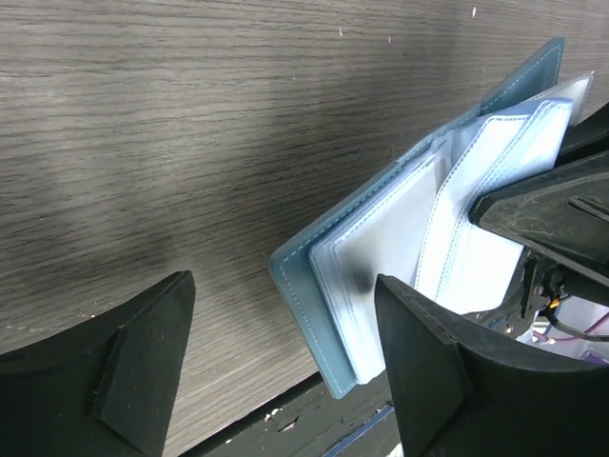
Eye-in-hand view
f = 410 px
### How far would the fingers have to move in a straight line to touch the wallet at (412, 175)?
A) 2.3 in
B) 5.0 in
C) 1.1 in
A

